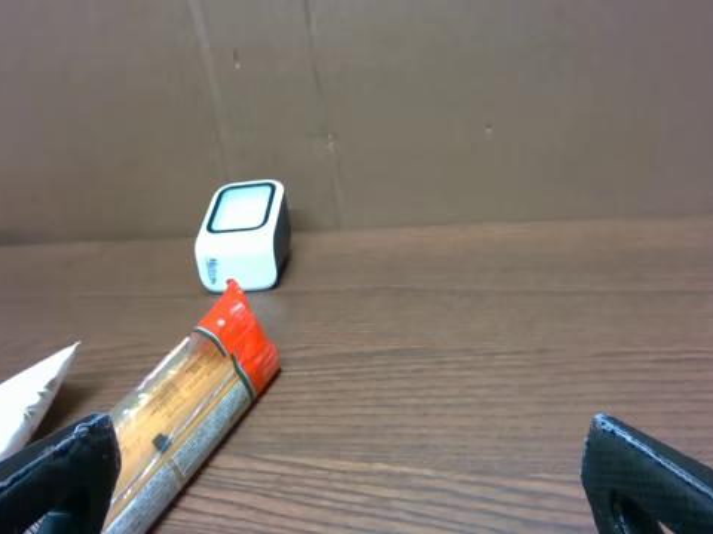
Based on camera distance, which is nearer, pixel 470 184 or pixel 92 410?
pixel 92 410

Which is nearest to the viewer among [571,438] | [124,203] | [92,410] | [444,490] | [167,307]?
[444,490]

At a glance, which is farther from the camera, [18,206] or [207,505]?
[18,206]

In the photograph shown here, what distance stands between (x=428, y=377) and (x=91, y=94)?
1.970 feet

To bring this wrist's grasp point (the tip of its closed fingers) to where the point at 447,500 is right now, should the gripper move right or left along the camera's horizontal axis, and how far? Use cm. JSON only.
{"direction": "right", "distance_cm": 5.5}

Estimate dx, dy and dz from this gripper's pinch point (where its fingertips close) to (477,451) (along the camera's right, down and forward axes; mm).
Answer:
(79, 83, 212)

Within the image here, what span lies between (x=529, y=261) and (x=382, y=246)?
0.567ft

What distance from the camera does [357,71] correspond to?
0.57 metres

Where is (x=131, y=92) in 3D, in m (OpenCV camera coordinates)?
(-0.304, -0.236, 0.641)

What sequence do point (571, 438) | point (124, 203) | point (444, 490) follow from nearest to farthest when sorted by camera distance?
point (444, 490), point (571, 438), point (124, 203)

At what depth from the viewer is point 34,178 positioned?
0.74 meters

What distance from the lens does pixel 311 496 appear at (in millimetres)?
293

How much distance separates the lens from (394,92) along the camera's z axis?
571mm

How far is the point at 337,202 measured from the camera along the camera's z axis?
651mm

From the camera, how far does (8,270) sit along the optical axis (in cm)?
69.1

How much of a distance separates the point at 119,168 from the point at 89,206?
97 millimetres

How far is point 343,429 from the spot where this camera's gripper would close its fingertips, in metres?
0.26

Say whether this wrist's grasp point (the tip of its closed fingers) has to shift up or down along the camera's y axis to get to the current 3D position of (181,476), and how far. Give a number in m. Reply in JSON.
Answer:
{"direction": "down", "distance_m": 0.095}

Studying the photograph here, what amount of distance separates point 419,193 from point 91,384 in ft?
1.39

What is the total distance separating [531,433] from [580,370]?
77mm

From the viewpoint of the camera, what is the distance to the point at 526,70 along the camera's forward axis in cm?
53.3

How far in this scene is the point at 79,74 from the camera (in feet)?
2.11

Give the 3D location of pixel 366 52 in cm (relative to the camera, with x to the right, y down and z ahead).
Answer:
(1.1, -25.0, 55.8)

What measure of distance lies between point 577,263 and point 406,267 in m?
0.18

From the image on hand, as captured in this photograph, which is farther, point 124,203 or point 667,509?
point 124,203

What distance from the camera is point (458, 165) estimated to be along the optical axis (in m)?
0.60

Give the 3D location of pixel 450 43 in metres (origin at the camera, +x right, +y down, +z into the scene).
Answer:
(0.105, -0.249, 0.535)
